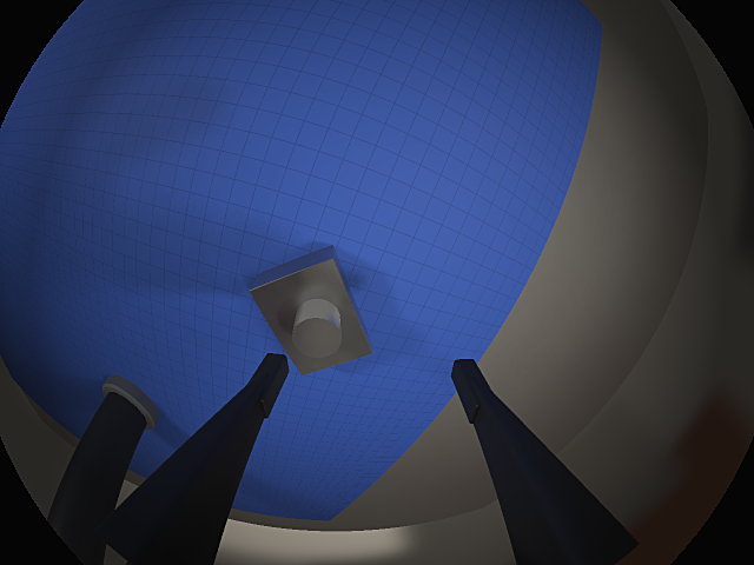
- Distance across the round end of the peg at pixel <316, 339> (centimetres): 2.9
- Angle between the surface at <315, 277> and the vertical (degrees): 90
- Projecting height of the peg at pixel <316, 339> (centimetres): 2.2
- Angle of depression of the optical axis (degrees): 64
